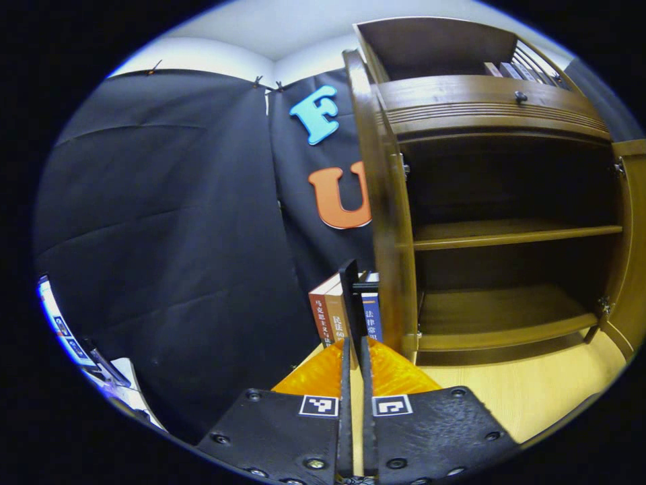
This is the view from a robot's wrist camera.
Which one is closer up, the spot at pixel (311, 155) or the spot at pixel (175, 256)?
the spot at pixel (175, 256)
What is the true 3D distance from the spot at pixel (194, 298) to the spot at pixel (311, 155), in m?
0.744 metres
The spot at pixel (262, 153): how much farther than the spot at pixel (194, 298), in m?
0.209 metres
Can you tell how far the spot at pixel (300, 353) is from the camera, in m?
0.872 metres
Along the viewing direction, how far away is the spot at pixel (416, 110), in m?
0.265 metres
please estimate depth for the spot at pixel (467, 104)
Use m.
0.224 metres
